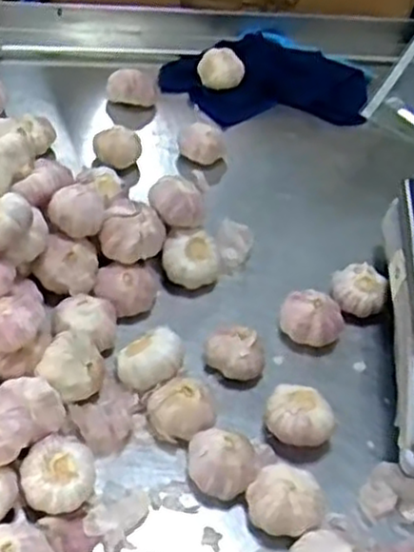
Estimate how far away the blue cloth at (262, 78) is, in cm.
103.8
